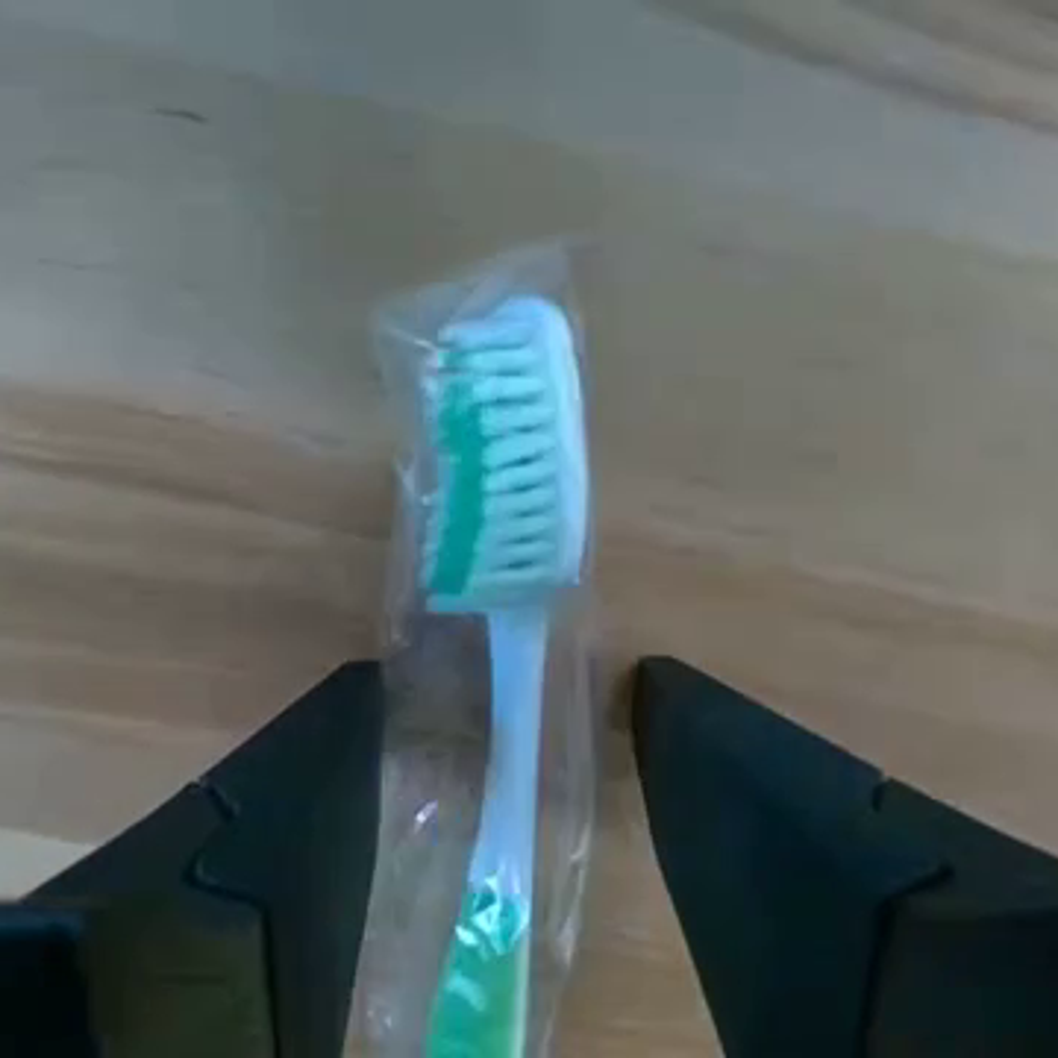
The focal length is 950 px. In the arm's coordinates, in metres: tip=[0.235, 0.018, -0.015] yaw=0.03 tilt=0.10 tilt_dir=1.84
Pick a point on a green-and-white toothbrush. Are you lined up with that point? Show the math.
Green-and-white toothbrush: pixel (498, 589)
Where the gripper would land: (525, 689)
Offset right in the image ≈ -0.005 m
Offset up in the image ≈ 0.015 m
Image right, in the arm's axes = (cos(yaw), sin(yaw)) = (cos(0.03), sin(0.03)) = (1.000, 0.030)
Image up, in the arm's axes = (-sin(yaw), cos(yaw)) = (-0.030, 1.000)
Move = offset right · image right + offset up · image up = -0.005 · (1.000, 0.030) + 0.015 · (-0.030, 1.000) = (-0.005, 0.015) m
Goal = tip + move = (0.235, 0.018) + (-0.005, 0.015) = (0.230, 0.033) m
Distance to move = √((-0.005)² + 0.015²) = 0.016 m
Lined up (within 0.02 m)? 0.016 < 0.02, so yes
